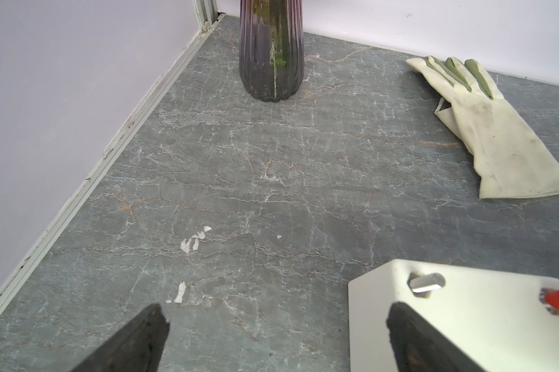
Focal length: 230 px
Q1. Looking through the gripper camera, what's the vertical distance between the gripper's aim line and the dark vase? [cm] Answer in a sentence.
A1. The dark vase is 9.3 centimeters up.

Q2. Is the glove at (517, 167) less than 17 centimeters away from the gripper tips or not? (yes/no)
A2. no

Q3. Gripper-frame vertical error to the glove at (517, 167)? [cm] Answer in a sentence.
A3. Shift 2.7 centimeters down.

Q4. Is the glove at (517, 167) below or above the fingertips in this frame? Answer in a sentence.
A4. In the frame, the glove at (517, 167) is above the fingertips.

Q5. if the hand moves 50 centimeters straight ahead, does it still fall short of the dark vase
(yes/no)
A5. no

